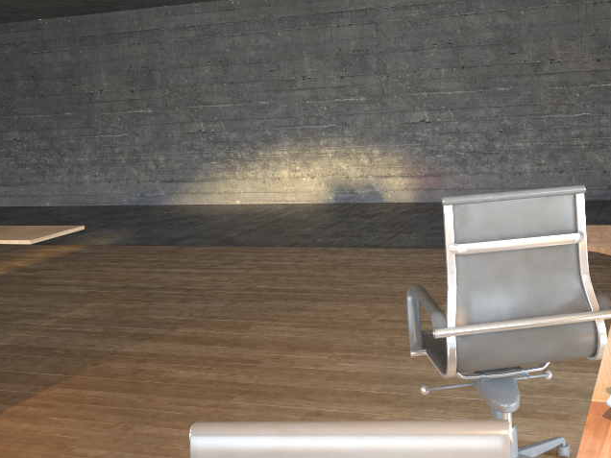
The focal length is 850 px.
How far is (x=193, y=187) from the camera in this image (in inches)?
440

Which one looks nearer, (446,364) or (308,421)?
(308,421)

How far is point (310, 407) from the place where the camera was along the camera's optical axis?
3756 millimetres

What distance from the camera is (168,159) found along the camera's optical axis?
11.3 meters

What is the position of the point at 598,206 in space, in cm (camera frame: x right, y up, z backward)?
(303, 22, -866)

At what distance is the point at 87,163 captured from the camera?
11.8 metres

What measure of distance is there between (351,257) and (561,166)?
359 cm

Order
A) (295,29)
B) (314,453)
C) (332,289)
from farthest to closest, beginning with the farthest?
(295,29)
(332,289)
(314,453)

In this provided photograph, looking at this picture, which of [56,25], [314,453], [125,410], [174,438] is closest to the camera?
[314,453]

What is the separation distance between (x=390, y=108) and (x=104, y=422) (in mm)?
6719

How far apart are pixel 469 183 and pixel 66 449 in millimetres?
6840

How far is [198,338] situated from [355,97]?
5.68 metres

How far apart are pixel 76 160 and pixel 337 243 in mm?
5427

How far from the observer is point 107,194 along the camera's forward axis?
38.5 ft

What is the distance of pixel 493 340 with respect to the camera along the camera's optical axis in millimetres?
2527

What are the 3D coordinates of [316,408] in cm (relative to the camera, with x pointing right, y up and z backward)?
(5, -75, -374)

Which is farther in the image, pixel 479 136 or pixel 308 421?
pixel 479 136

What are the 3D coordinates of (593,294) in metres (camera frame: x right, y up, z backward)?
(0.87, -0.20, -2.56)

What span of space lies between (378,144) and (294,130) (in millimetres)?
1101

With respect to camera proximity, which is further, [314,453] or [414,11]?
[414,11]

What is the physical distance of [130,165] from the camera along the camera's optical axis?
37.8ft

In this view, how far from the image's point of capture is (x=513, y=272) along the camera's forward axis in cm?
255

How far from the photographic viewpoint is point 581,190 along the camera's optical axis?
2.51 m
